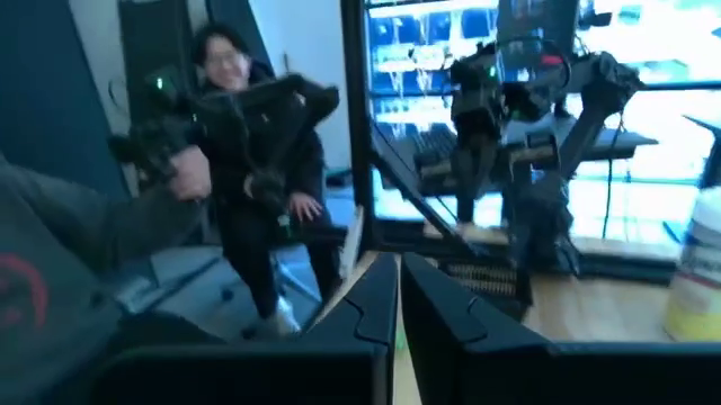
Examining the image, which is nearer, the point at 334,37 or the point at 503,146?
the point at 503,146

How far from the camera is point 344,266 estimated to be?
2.435 ft

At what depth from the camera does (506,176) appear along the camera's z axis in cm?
46.4

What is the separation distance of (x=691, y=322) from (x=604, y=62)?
16.48 inches

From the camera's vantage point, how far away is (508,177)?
18.26 inches

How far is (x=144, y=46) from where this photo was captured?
7.575 ft

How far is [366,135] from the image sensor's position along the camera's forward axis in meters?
0.716

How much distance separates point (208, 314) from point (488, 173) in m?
1.881

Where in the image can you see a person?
[248,145]

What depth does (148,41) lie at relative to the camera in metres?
2.295

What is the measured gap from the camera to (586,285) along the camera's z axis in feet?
2.153

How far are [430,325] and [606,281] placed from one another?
0.733 meters

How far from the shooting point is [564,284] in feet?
2.180

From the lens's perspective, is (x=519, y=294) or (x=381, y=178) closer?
(x=519, y=294)

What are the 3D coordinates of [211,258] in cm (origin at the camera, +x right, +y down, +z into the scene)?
(-107.8, 38.1, 251.6)

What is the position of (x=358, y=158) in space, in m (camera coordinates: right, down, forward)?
(-0.016, -0.092, 0.739)

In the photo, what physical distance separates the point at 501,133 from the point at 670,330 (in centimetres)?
38.7

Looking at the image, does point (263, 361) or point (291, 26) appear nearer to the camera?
point (263, 361)
